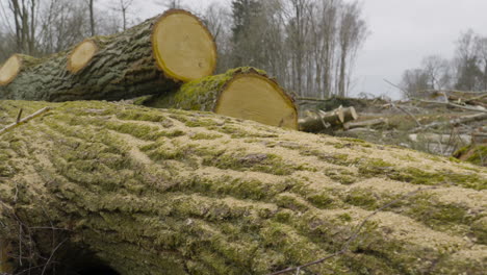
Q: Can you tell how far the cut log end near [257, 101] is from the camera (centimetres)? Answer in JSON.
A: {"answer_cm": 287.4}
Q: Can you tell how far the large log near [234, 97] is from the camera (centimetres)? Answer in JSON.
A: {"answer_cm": 280.2}
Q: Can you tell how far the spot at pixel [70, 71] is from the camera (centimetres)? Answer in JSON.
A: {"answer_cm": 353.5}
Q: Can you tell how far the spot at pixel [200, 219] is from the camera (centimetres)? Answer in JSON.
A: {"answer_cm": 144.3}
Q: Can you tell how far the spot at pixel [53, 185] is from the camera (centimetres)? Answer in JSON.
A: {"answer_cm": 179.3}
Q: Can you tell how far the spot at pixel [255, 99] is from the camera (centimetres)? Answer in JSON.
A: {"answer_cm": 286.3}
